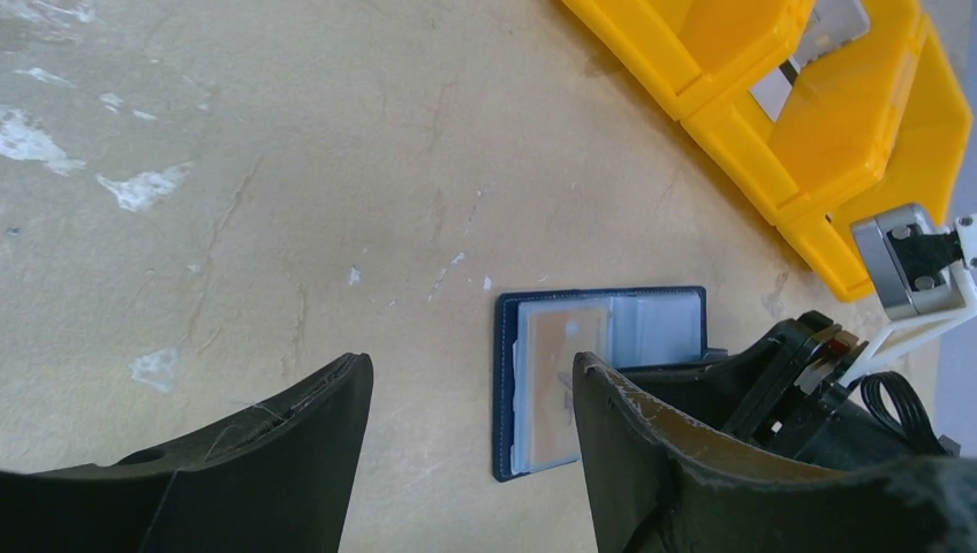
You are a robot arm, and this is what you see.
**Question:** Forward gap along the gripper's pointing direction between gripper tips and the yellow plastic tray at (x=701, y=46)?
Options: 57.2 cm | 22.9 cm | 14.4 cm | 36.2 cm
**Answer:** 22.9 cm

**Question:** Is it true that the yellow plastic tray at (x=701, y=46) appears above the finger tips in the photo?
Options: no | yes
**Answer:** yes

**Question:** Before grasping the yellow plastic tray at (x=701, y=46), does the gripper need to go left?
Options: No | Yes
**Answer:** No

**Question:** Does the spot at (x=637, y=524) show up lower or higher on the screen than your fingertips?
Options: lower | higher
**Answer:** lower

